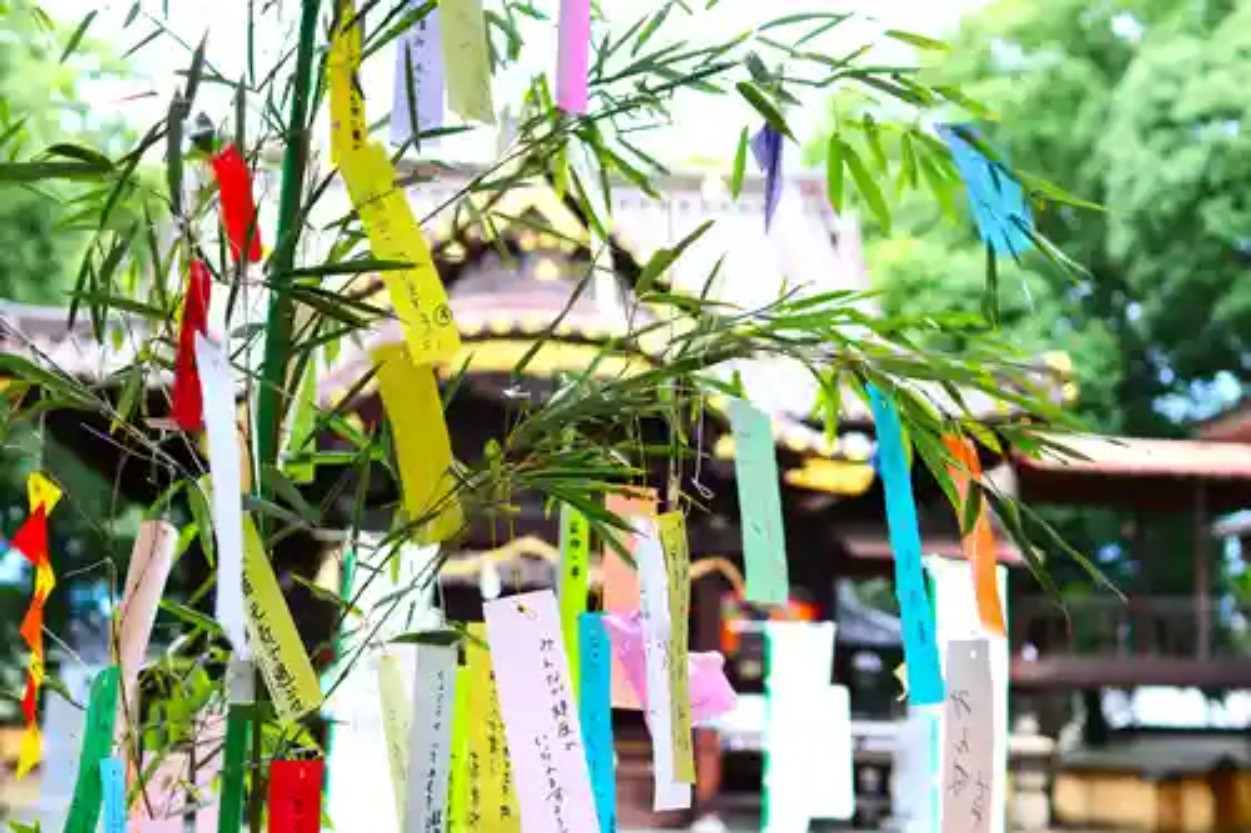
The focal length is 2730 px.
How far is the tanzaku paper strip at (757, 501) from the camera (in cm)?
330.3
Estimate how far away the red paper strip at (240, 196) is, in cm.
291.4
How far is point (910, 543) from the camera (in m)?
3.314
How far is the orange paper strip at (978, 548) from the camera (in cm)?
345.2
